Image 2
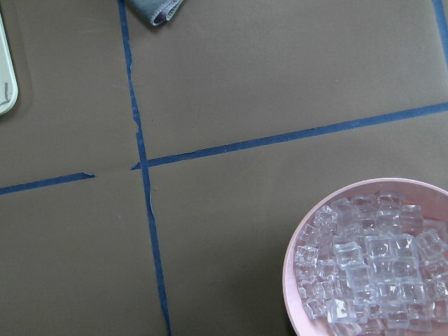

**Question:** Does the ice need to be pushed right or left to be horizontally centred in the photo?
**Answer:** Left.

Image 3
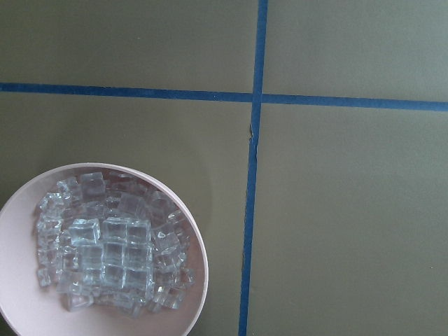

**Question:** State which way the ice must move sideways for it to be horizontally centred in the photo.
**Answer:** Right.

